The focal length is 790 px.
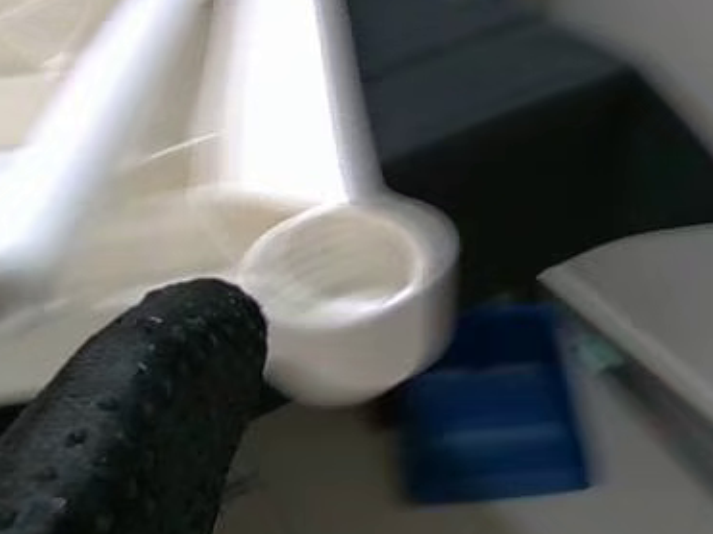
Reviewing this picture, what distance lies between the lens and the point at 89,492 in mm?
65

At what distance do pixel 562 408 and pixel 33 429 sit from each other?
95.2 centimetres

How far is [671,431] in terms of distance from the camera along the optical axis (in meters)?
1.03

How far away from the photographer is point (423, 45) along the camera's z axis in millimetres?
394

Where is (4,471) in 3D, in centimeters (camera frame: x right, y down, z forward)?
(-2.7, 1.6, 6.6)

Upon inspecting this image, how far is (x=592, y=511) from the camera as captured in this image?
3.132 feet

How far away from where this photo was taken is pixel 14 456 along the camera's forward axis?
6.8 centimetres

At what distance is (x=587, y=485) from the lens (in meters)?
0.94

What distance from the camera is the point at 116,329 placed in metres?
0.08

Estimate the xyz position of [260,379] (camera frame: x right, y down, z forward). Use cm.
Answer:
(-1.2, 1.5, 10.6)

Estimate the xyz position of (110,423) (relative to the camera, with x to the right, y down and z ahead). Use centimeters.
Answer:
(-2.1, 1.3, 7.0)

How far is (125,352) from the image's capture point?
0.258 ft

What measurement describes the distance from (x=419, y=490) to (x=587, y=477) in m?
0.21

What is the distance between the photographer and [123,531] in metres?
0.07
